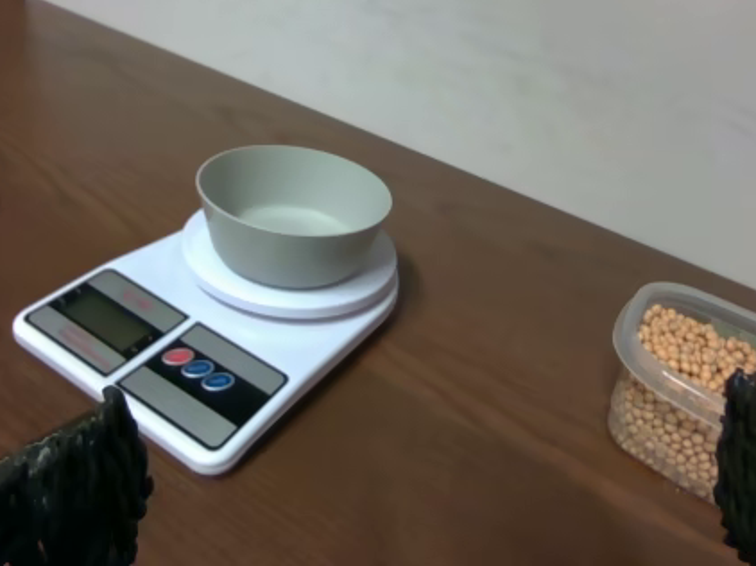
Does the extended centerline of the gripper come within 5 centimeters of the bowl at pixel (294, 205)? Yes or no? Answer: No
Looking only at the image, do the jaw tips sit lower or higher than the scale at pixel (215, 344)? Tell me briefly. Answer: In the image, the jaw tips appear lower than the scale at pixel (215, 344).
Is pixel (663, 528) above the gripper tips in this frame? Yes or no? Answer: No.
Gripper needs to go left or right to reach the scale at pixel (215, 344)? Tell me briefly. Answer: Going by the photo, left.
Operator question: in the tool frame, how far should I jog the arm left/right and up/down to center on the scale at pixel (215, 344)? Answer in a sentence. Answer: It's 11.3 centimeters left and 11.4 centimeters down in the gripper's frame.
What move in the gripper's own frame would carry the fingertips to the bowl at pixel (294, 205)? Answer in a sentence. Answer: Using the gripper's own axes, the move from the fingertips to the bowl at pixel (294, 205) is 9.1 centimeters left, 7.8 centimeters down and 31.6 centimeters forward.
